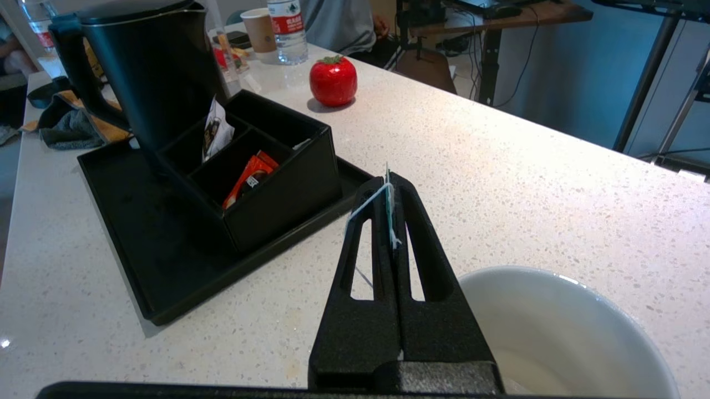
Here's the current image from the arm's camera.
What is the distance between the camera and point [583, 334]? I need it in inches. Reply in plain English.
Point [583, 334] is at a depth of 6.3 inches.
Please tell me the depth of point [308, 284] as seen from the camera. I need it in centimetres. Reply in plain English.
The distance from the camera to point [308, 284] is 30.5 centimetres.
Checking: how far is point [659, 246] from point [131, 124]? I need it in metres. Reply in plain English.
Taking depth into account, point [659, 246] and point [131, 124] are 0.558 metres apart.
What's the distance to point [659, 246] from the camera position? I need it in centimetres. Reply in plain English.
Relative to the camera, point [659, 246] sits at a depth of 29.1 centimetres.
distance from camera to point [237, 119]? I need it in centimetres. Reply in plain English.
Point [237, 119] lies at roughly 38.2 centimetres from the camera.
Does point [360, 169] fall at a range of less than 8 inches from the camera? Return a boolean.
false
